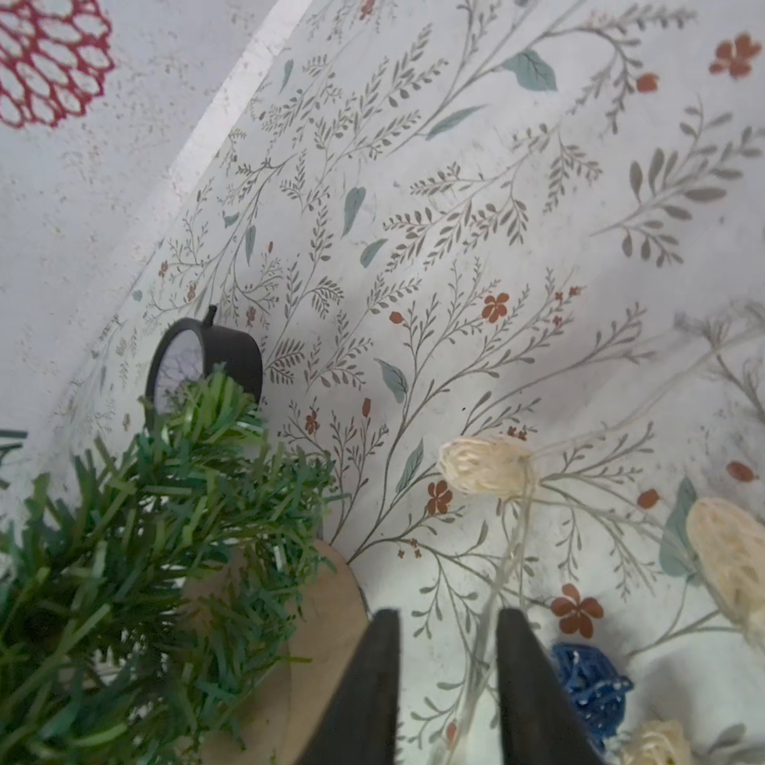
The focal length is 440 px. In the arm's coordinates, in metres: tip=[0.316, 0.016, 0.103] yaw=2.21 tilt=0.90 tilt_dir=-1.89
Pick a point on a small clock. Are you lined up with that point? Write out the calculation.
Small clock: pixel (198, 346)
Where the gripper would land if lowered vertically: (593, 577)
Offset right in the image ≈ -0.248 m
Offset up in the image ≈ 0.119 m
Image right, in the arm's axes = (cos(yaw), sin(yaw)) = (cos(2.21), sin(2.21)) = (-0.597, 0.803)
Image up, in the arm's axes = (-sin(yaw), cos(yaw)) = (-0.803, -0.597)
Move = offset right × image right + offset up × image up = -0.248 × (-0.597, 0.803) + 0.119 × (-0.803, -0.597) = (0.052, -0.270) m
Target = tip + move = (0.316, 0.016) + (0.052, -0.270) = (0.368, -0.254) m
Distance to move = √(0.052² + (-0.270)²) = 0.275 m
Lined up (within 0.02 m)? 0.275 ≥ 0.02, so no
